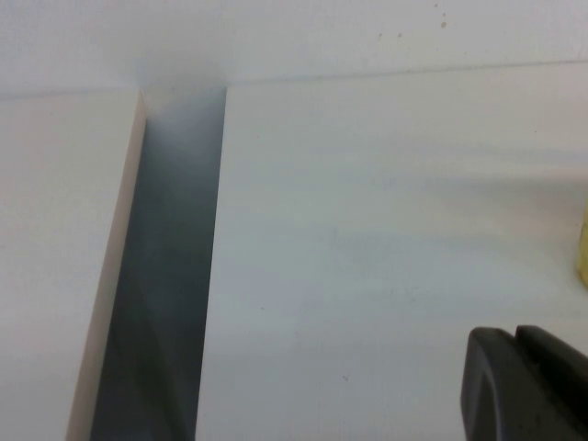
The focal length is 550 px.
Calculate the distance from the white table at (x=367, y=230) to pixel (x=105, y=172).
A: 231 mm
B: 132 mm
Answer: A: 231 mm
What's the distance from my viewpoint to pixel (x=21, y=261)?
A: 691 mm
B: 391 mm
C: 2160 mm
D: 1222 mm
Answer: B: 391 mm
camera to pixel (x=460, y=124) distance pls
A: 714 mm
B: 504 mm
Answer: B: 504 mm
How far is the white table at (x=367, y=230) from where the picture was taken?
A: 398 mm
B: 1476 mm
C: 616 mm
D: 953 mm
Answer: A: 398 mm
Estimate depth: pixel (x=205, y=118).
A: 406 mm
B: 605 mm
Answer: B: 605 mm
Identify the one closer to the camera: pixel (x=105, y=172) or pixel (x=336, y=85).
A: pixel (x=336, y=85)
B: pixel (x=105, y=172)
Answer: B: pixel (x=105, y=172)
which one closer to camera, pixel (x=247, y=121) or pixel (x=298, y=306)?
A: pixel (x=247, y=121)
B: pixel (x=298, y=306)
Answer: B: pixel (x=298, y=306)
Pixel (x=205, y=118) and pixel (x=460, y=124): distance?
A: 566 mm
B: 268 mm
Answer: B: 268 mm
